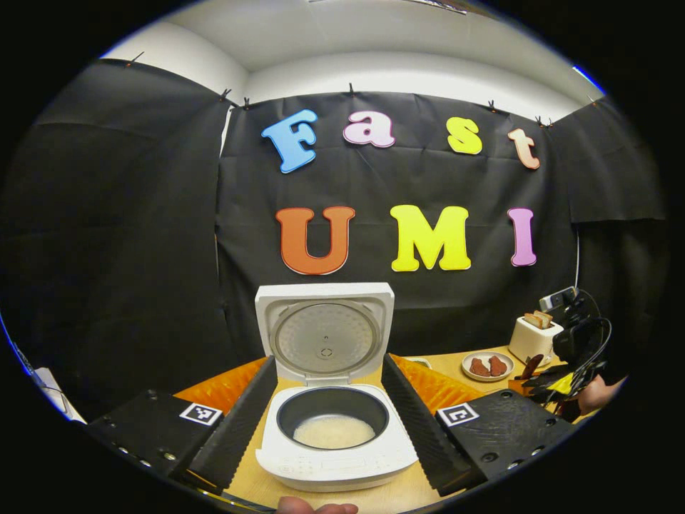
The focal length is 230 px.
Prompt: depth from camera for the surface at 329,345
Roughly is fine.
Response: about 36 centimeters

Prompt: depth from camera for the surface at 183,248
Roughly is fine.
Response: about 67 centimeters

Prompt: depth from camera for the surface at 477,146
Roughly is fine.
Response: about 78 centimeters

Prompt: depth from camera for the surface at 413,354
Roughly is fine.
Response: about 81 centimeters

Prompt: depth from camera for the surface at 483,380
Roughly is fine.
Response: about 47 centimeters

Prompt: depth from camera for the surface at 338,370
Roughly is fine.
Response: about 38 centimeters

